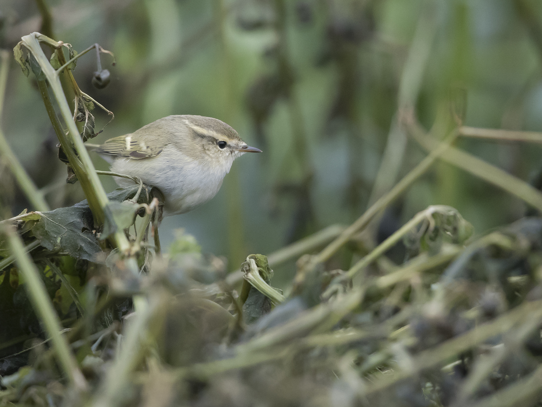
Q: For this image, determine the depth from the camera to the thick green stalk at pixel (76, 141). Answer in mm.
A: Maybe 362 mm.
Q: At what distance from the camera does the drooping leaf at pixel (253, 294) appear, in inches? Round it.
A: That's 15 in.
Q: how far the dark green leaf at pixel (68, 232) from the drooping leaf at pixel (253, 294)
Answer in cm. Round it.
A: I'd say 10 cm.
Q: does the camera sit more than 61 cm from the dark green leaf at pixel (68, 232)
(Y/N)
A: N
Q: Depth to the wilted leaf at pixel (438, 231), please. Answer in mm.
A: The depth is 408 mm.
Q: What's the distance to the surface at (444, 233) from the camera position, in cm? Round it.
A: Its depth is about 41 cm.
